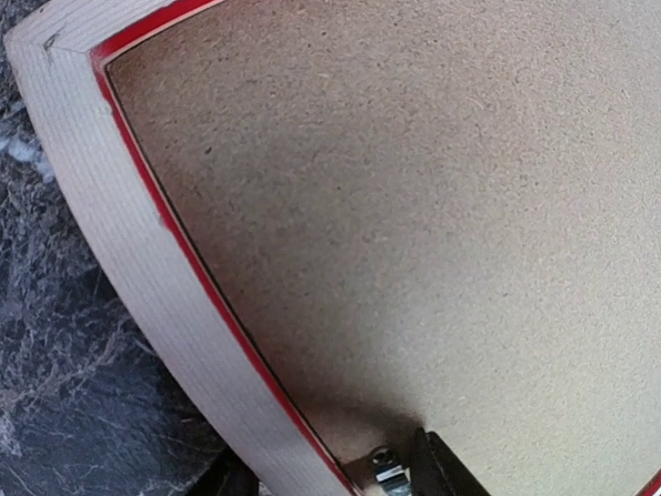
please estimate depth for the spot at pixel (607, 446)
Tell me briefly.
Close to 125 millimeters.
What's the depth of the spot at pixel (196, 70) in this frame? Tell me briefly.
Somewhere near 75 millimeters.
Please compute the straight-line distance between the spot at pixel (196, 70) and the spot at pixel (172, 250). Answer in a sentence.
I'd say 40 millimeters.
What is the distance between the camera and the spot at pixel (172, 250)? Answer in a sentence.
The spot at pixel (172, 250) sits about 77 millimeters away.
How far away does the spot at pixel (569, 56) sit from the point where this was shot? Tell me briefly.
87 millimeters, roughly.
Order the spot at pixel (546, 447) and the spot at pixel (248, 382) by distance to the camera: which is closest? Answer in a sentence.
It looks like the spot at pixel (248, 382) is nearer.
